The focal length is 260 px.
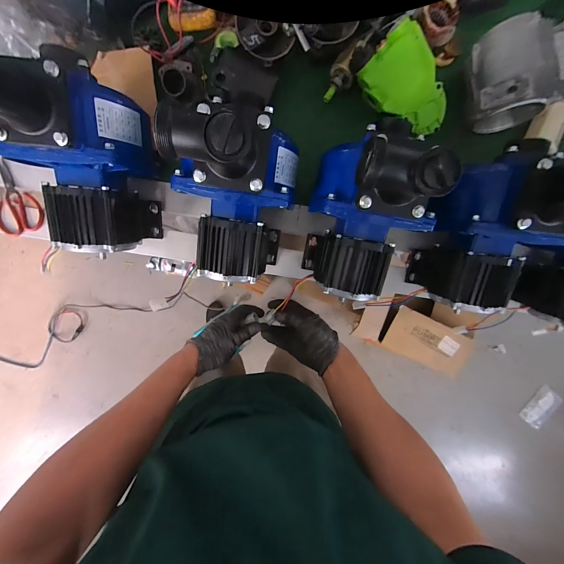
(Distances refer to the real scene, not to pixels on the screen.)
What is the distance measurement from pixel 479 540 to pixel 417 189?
1.264 feet

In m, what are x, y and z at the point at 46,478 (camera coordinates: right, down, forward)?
(-0.242, 0.202, 0.269)

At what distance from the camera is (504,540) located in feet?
4.416

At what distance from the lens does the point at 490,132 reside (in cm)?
58.6

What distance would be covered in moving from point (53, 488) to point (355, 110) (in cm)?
76.0

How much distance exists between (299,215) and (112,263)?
1113 millimetres

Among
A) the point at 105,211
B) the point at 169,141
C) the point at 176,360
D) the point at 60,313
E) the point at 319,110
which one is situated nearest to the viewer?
the point at 169,141

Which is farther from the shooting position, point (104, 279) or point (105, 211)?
point (104, 279)

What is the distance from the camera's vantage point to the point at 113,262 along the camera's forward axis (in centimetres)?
128.2

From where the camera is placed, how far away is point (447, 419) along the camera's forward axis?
4.338 feet

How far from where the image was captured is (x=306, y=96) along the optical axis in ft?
1.828

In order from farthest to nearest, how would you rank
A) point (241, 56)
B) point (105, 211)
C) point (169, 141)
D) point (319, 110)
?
point (319, 110) → point (241, 56) → point (105, 211) → point (169, 141)

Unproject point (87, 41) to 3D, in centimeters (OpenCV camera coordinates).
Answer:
(-38.9, -48.1, 52.4)

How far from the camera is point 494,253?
0.498 m

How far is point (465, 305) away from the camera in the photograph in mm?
491

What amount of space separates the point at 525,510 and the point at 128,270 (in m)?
2.367

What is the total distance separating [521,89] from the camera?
0.477 meters

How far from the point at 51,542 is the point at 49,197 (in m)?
0.455

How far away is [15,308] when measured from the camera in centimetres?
126.6

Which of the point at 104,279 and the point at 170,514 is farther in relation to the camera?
the point at 104,279

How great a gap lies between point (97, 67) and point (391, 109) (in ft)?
1.966

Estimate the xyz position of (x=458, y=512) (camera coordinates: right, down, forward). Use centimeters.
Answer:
(19.6, 25.7, 29.2)
